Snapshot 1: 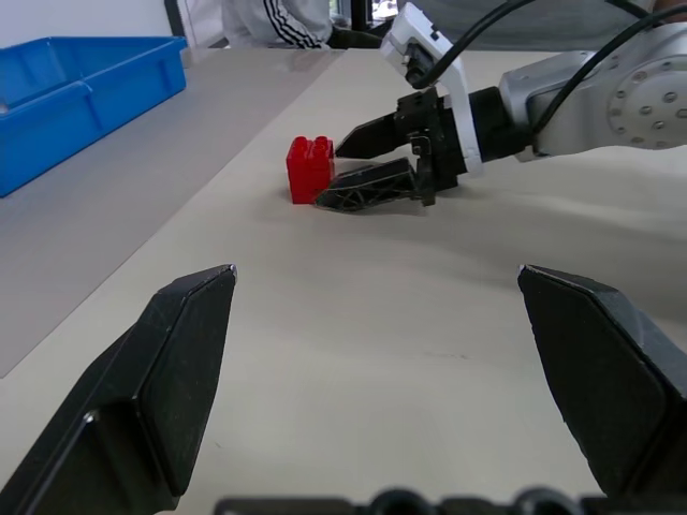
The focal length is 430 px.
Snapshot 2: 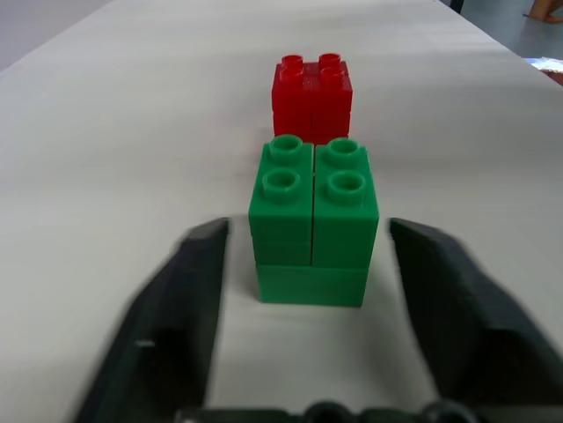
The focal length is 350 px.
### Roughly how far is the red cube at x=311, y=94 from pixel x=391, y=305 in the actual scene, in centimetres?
8.0 cm

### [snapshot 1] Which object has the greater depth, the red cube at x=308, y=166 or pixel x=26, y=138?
Pixel x=26, y=138

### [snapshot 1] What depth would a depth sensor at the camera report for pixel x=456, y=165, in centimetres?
27.9 cm

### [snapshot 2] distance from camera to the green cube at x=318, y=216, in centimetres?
8.7 cm

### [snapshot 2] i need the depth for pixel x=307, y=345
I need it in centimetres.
9.4 cm

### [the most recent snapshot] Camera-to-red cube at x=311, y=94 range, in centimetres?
13.1 cm

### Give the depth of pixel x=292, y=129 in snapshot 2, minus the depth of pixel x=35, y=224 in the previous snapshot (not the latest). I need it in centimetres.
-18.9 cm

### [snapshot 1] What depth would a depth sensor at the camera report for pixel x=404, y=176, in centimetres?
27.9 cm

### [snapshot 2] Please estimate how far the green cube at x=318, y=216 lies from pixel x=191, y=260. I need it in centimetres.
3.3 cm

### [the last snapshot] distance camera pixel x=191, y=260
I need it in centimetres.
8.4 cm

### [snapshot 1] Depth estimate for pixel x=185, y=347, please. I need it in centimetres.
7.1 cm

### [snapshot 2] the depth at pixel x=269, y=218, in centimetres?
8.8 cm

